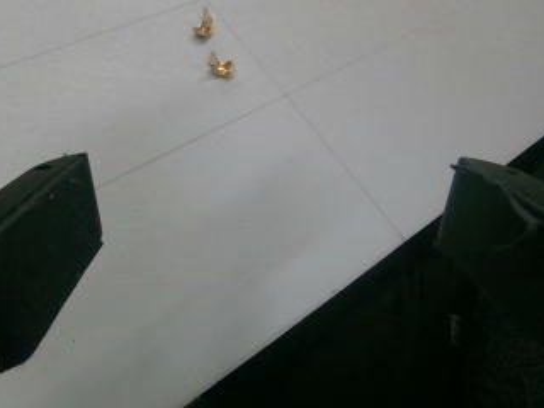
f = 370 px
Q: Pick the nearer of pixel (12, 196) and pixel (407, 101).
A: pixel (12, 196)
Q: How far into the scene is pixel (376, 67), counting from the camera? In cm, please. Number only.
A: 24.6
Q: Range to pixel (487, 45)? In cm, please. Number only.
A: 27.8
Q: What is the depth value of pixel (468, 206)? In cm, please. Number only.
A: 8.4
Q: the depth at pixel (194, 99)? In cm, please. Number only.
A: 20.8
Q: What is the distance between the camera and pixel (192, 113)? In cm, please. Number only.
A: 20.4
